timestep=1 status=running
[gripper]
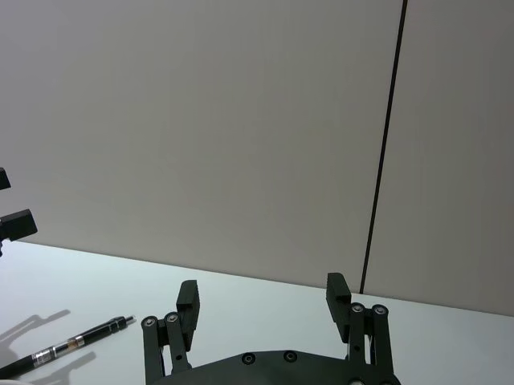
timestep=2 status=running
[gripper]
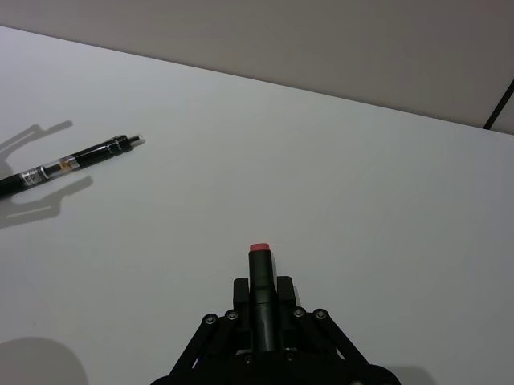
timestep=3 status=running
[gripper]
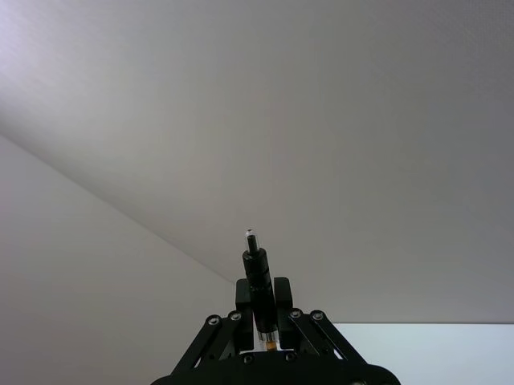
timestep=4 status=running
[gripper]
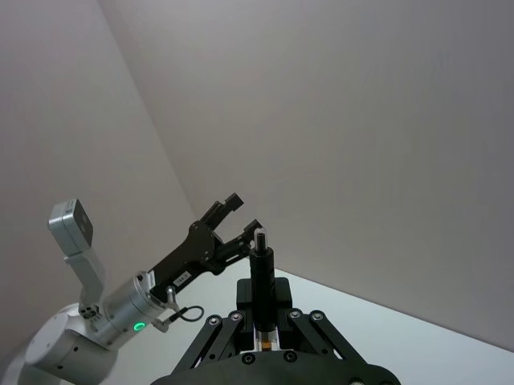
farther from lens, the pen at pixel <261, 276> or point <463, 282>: Point <463, 282>.
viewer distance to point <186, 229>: 102.2 centimeters.
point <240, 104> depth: 58.7 centimeters.
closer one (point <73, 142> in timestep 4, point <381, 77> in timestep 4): Point <381, 77> in timestep 4.
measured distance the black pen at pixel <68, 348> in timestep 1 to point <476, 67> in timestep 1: 47.6 centimeters.
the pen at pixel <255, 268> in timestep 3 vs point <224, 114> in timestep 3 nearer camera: The pen at pixel <255, 268> in timestep 3.
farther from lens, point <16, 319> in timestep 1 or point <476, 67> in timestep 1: Point <16, 319> in timestep 1.
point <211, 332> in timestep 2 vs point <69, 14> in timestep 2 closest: Point <211, 332> in timestep 2.
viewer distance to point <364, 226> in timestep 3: 39.3 centimeters.
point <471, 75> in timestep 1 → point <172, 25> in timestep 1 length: 31.1 centimeters.
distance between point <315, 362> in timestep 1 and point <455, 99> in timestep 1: 30.9 centimeters.
